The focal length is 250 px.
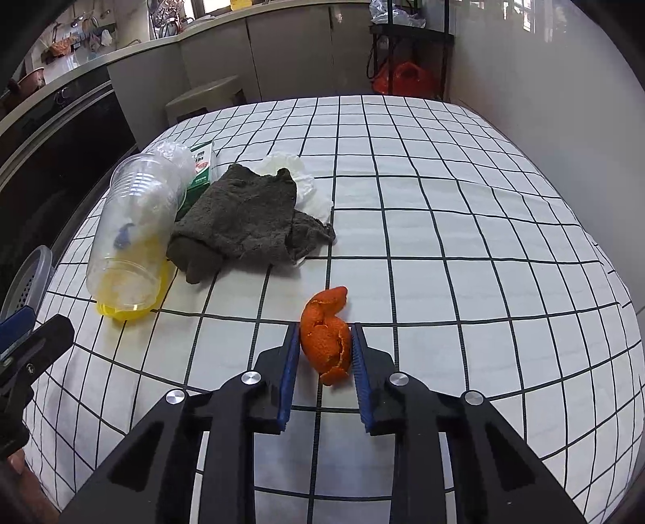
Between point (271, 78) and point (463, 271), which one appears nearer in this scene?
point (463, 271)

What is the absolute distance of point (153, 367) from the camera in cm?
12.3

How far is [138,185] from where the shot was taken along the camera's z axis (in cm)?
11.8

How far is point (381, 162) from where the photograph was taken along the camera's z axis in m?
0.227

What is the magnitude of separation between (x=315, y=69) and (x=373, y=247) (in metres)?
1.088

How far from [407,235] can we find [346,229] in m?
0.044

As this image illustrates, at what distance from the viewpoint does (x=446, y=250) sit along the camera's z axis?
0.518ft

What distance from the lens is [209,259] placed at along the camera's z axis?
14.8 centimetres

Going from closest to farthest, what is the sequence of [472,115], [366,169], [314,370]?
[314,370], [366,169], [472,115]

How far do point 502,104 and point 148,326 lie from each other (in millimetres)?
692

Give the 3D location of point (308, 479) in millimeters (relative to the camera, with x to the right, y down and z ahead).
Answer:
(-7, 96, 88)

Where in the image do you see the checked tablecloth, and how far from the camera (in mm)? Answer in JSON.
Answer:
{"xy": [444, 225], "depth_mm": 171}

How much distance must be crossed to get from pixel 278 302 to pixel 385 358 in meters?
0.078

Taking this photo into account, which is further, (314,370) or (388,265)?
(388,265)

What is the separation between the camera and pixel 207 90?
634 mm

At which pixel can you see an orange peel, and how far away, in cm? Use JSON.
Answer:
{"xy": [327, 336], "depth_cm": 11.0}

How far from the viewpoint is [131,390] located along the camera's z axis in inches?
4.48

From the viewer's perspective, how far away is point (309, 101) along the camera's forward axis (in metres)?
0.363

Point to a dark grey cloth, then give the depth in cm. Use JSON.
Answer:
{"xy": [244, 217], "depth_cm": 16.5}

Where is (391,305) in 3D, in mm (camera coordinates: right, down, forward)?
(39, 17, 139)

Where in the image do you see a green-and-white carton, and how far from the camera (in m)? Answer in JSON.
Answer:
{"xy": [202, 164], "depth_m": 0.212}
